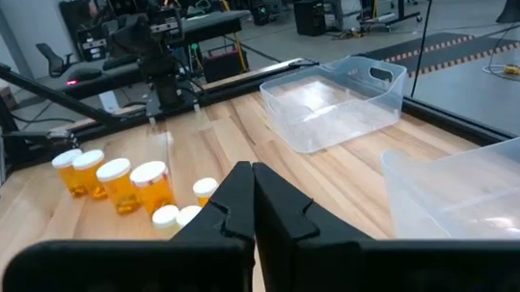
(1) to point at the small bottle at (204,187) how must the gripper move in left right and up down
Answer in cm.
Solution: For a straight-on approach to the small bottle at (204,187), shift the end effector 3.3 cm to the left and 12.9 cm down.
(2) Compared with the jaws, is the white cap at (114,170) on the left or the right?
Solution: In this image, the white cap at (114,170) sits on the gripper's left.
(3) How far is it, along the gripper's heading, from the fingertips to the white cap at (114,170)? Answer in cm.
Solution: The remaining forward travel before the fingers are even with the white cap at (114,170) is 26.6 cm.
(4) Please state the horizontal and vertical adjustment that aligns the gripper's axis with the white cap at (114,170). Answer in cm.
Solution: In the end effector's frame, pointing the fingers straight at the white cap at (114,170) calls for a shift of 15.7 cm to the left and 15.0 cm down.
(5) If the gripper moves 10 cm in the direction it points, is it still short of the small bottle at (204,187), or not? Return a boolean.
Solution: True
